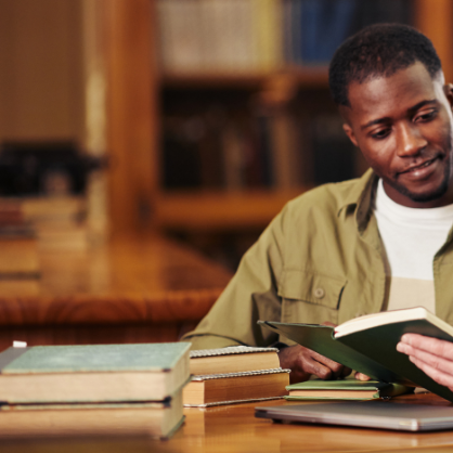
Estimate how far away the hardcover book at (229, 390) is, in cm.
265.7
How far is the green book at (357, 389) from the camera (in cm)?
265.9
